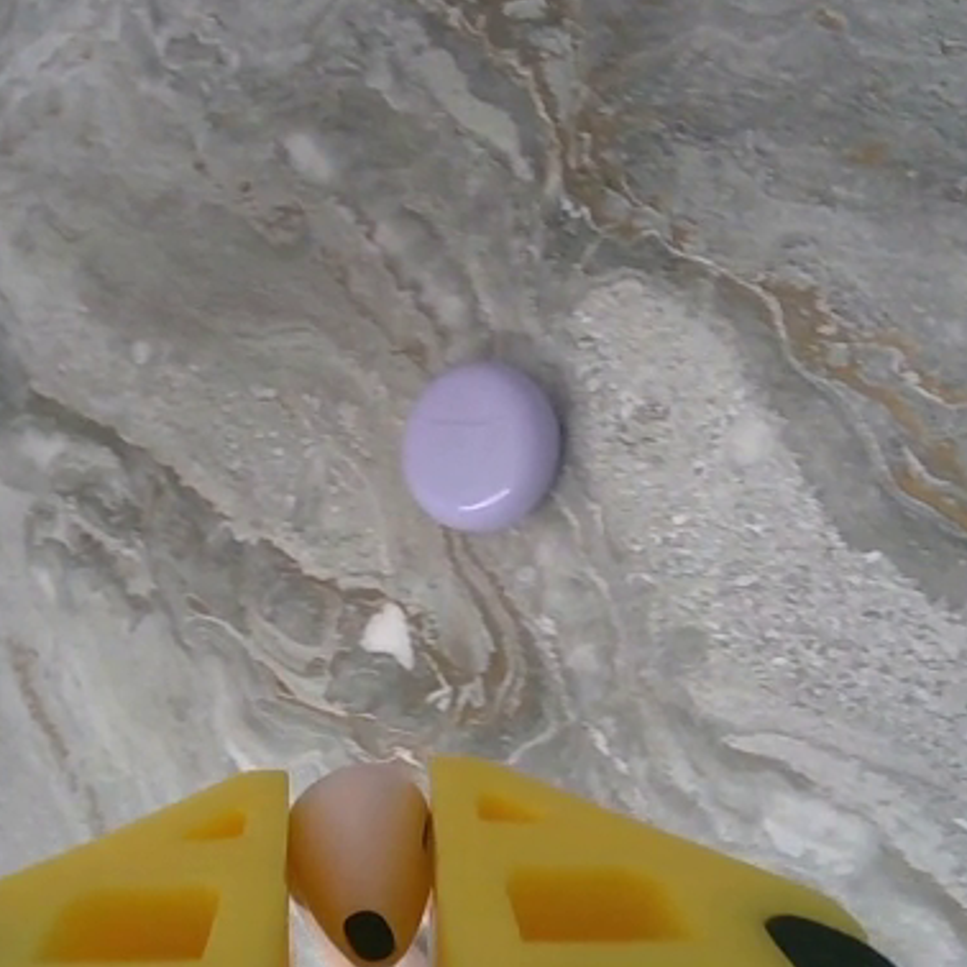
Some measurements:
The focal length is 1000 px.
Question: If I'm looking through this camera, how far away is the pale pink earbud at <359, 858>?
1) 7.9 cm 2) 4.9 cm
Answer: 1) 7.9 cm

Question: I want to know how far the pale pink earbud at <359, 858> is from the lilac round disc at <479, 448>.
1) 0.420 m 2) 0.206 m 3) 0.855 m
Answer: 2) 0.206 m

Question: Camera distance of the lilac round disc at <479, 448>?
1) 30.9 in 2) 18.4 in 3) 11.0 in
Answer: 3) 11.0 in

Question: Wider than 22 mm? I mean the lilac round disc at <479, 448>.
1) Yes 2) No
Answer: 1) Yes

